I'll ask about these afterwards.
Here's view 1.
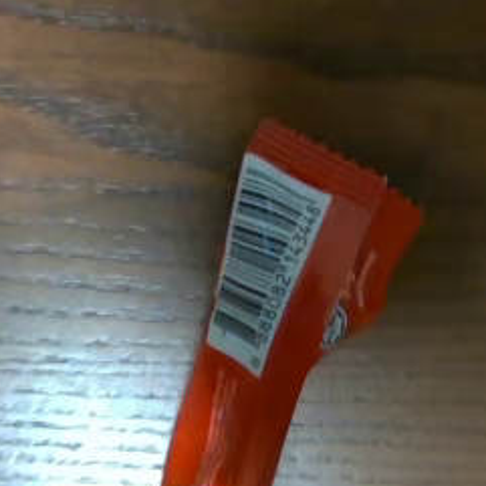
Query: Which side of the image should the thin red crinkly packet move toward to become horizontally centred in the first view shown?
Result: left
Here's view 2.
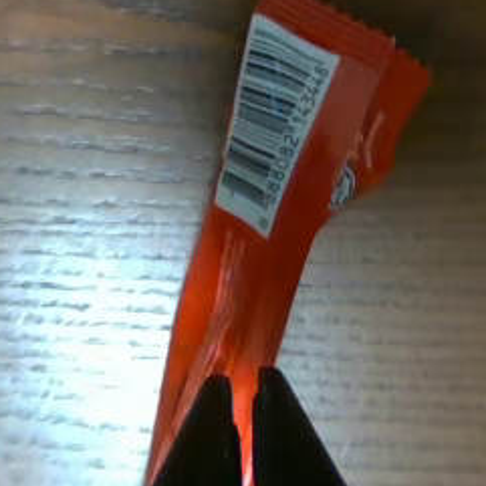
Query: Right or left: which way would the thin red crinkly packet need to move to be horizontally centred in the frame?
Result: left
